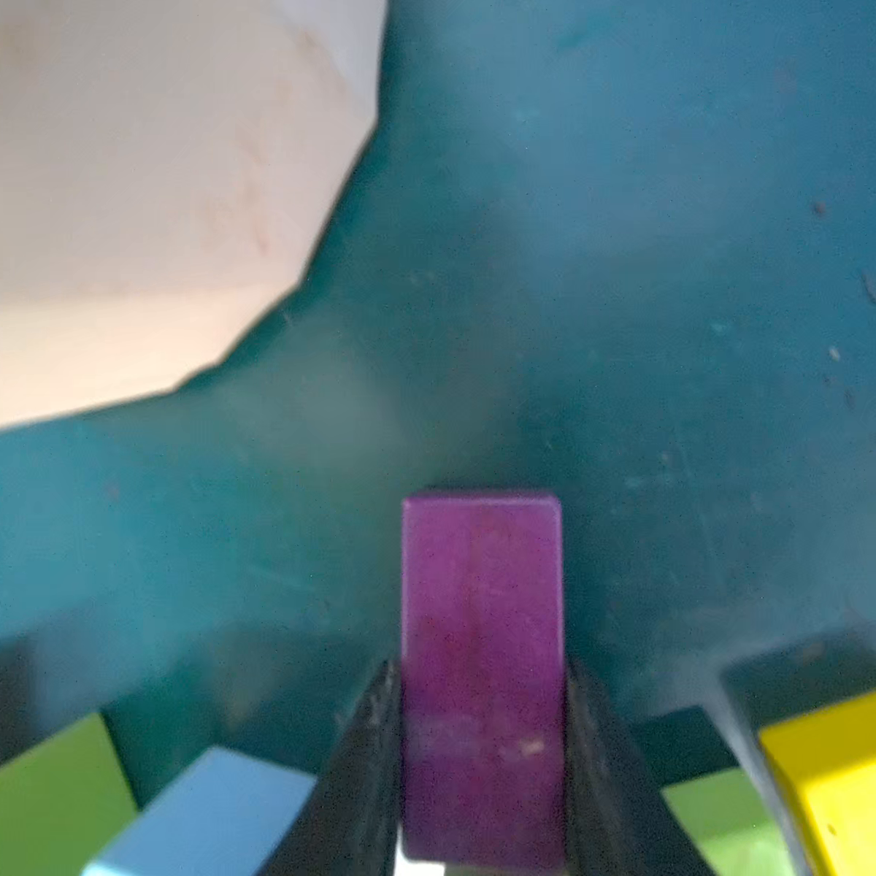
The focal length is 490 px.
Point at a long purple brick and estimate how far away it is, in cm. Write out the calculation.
Location: (482, 542)
Edge pixels: (404, 682), (564, 682)
Span in pixels = 564 − 404 = 160 px
True span ≈ 2.7 cm
Depth = focal length × true span ÷ span in pixels = 490 × 2.7 ÷ 160 = 8.3 cm
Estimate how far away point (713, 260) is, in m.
0.10
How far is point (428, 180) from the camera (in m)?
0.10
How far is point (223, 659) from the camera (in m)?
0.11
